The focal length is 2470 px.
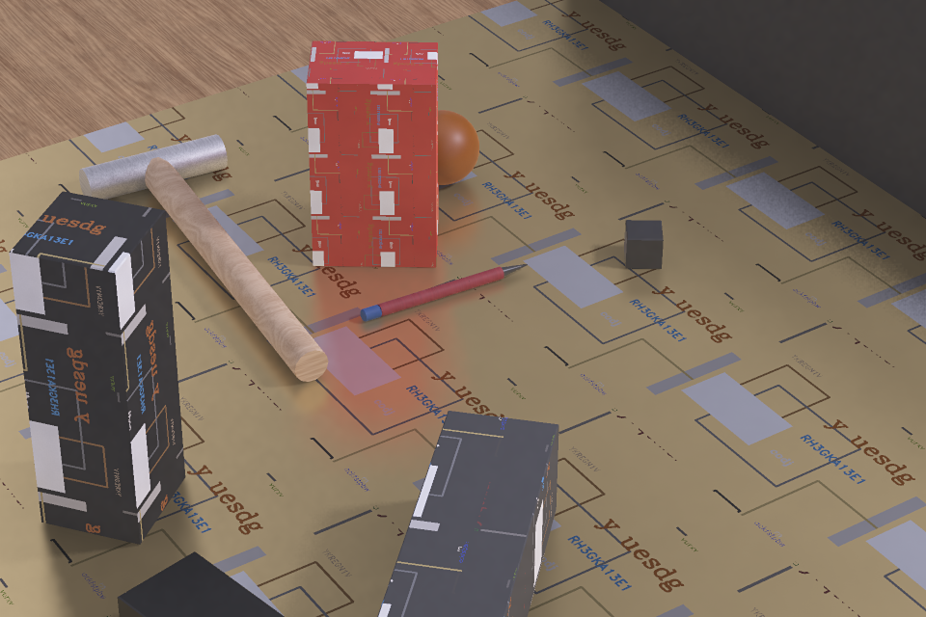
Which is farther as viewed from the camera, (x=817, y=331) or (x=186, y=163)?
(x=186, y=163)

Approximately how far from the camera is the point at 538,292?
1766mm

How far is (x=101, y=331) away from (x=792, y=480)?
45.8cm

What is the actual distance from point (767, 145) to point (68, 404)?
0.679 metres

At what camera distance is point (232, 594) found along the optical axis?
56.63 inches

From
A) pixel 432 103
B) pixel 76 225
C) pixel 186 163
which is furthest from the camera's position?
pixel 186 163

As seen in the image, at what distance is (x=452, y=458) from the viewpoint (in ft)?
4.911

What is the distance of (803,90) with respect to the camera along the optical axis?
1.926 m

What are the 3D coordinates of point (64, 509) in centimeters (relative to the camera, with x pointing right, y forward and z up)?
(-24.9, 153.9, -12.5)

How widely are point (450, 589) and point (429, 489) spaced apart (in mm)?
91

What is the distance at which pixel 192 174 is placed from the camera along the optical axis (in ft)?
6.176

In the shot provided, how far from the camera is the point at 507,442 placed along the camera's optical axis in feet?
4.955

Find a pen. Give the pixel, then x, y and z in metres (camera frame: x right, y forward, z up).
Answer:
(437, 292), at (-0.018, 1.752, 0.011)

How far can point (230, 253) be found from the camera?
1760 millimetres

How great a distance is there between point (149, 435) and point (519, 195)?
0.457 m

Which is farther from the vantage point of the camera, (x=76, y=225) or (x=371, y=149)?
(x=371, y=149)

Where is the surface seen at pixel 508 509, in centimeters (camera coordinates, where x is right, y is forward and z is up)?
(2.7, 145.7, -11.9)

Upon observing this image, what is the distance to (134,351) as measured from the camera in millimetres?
1468
